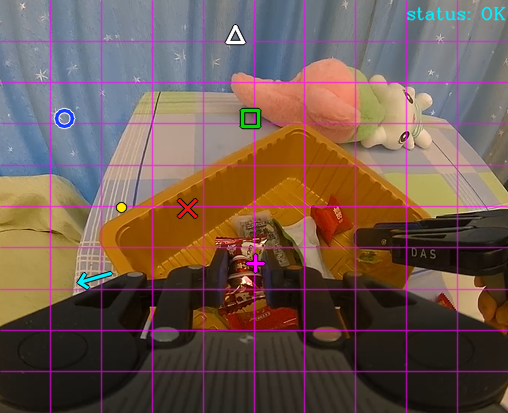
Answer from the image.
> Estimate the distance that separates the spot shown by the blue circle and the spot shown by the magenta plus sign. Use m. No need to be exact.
0.66
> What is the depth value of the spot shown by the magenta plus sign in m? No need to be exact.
0.15
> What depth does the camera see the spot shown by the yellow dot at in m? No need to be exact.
0.31
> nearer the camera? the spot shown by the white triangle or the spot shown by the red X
spot shown by the red X
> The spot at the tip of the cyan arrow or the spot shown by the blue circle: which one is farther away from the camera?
spot shown by the blue circle
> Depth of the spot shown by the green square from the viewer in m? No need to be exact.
0.48
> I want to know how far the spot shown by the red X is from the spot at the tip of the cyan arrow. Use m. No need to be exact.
0.14
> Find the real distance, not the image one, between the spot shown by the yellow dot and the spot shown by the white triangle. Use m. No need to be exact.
0.42
